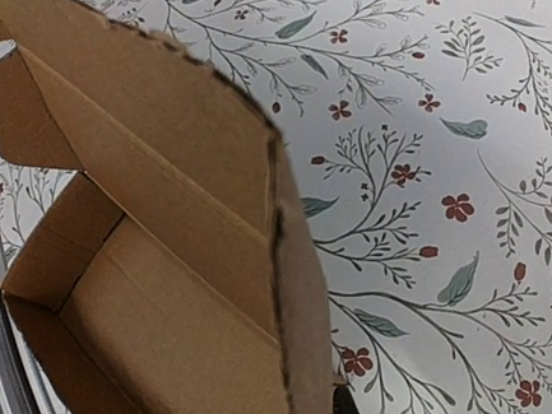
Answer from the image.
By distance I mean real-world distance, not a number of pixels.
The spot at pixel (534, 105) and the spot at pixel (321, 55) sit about 14 centimeters from each other.
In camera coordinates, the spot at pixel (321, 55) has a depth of 28 centimeters.
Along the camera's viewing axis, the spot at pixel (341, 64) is 27 centimeters out.
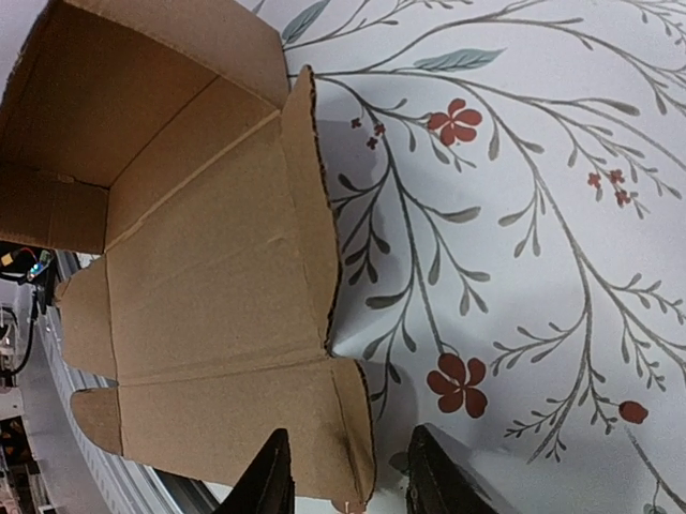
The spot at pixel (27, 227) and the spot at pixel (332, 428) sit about 21 centimeters from each other.
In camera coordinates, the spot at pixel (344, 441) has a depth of 11 centimeters.
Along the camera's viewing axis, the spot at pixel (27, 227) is 17 centimeters out.
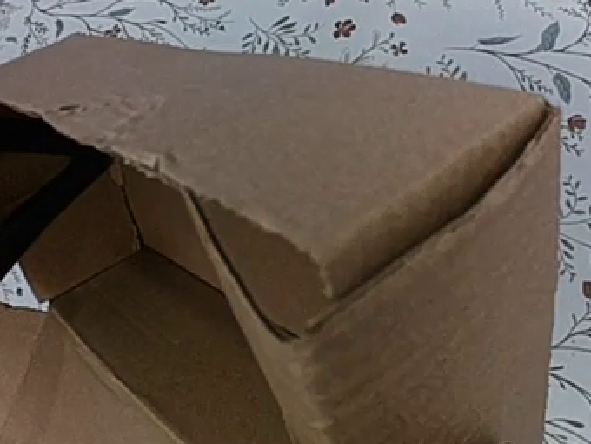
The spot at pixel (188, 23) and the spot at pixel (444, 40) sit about 21 centimeters from each other.
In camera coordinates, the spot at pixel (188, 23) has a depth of 45 centimeters.
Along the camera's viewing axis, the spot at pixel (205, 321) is 20 centimeters out.
